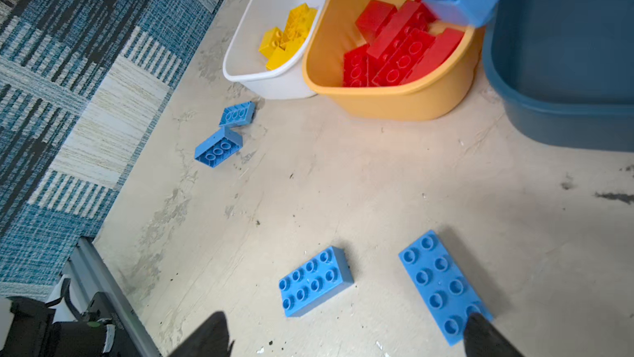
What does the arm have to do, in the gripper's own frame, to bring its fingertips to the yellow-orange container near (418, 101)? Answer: 2.2 inches right, 1.5 inches up, 6.4 inches forward
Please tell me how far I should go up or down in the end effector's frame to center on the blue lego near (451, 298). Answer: 2.5 inches down
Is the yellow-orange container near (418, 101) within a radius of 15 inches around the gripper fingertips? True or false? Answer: True
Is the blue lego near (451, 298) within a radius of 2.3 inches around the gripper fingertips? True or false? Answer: False
